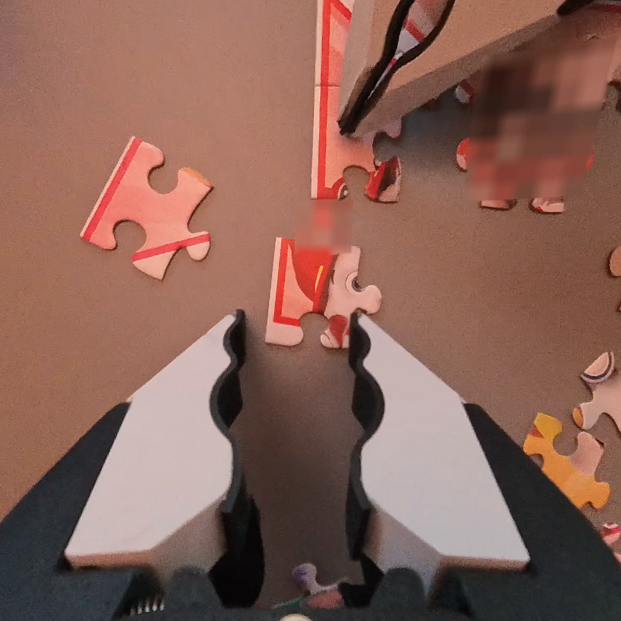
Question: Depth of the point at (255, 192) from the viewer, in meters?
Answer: roughly 0.158 m

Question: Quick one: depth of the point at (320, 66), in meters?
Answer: roughly 0.162 m

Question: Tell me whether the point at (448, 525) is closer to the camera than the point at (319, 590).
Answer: yes

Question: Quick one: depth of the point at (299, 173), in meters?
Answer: roughly 0.160 m

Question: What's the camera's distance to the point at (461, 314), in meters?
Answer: roughly 0.163 m

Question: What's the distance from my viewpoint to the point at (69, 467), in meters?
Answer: roughly 0.072 m

